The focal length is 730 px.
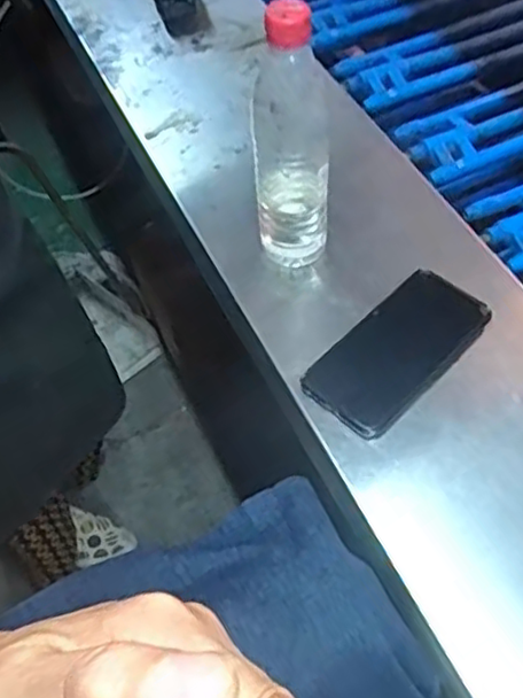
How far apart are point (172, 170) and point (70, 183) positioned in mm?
1435

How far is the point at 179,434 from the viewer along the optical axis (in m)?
1.502

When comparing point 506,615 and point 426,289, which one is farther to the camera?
point 426,289

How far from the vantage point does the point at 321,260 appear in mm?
682

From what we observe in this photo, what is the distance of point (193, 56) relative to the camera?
2.962ft

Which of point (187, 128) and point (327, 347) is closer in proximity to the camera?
point (327, 347)

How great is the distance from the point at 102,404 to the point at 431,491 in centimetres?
63.2

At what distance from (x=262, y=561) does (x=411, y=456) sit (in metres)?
0.157

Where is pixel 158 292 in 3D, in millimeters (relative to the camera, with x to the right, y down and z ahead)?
(-196, -107, 1401)

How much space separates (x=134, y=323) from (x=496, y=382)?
3.795ft

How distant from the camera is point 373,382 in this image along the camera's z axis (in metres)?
0.588

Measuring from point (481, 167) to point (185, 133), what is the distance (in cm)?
33.1

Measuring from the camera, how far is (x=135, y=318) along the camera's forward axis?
64.44 inches

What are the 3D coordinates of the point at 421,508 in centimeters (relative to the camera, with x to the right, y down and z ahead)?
(11.8, 11.7, 52.8)

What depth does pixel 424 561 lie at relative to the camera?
50.6 cm

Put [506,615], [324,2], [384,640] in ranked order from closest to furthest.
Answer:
[384,640]
[506,615]
[324,2]

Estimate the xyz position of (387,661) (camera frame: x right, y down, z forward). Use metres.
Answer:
(0.075, 0.188, 0.427)

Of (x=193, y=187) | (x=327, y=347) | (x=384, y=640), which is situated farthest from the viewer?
(x=193, y=187)

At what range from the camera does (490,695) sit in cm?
45.2

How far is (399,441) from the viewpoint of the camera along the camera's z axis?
22.01 inches

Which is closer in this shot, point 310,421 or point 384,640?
point 384,640

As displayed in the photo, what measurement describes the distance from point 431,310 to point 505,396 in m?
0.098

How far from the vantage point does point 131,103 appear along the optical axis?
0.855 m
